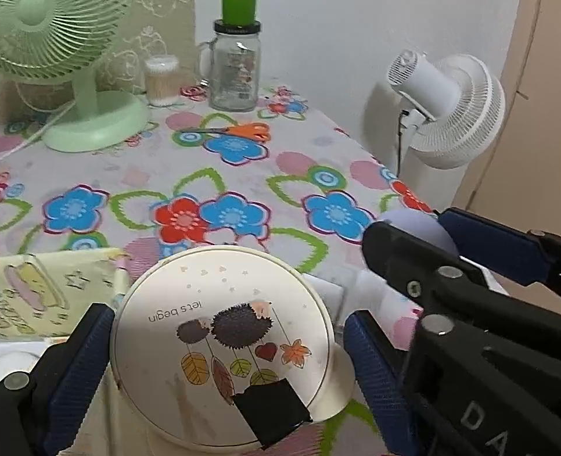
1. As seen in the photo, which lies farther from the camera: the spot at <348, 273> or the spot at <343, 41>?
the spot at <343, 41>
2. Between the spot at <442, 46> and the spot at <171, 293>, what's the distance? A rough figure will do.
~1.03 m
3. What distance separates the spot at <348, 273> from the spot at <107, 49>? A rough figure will do.
~0.36 m
4. closer one? the spot at <171, 293> / the spot at <131, 89>
the spot at <171, 293>
5. Distance from the spot at <131, 89> to the spot at <343, 41>? A rough figure will do.
~0.46 m
6. Find the distance between the spot at <107, 49> and the camera. A rough figure will do.
~0.34 m
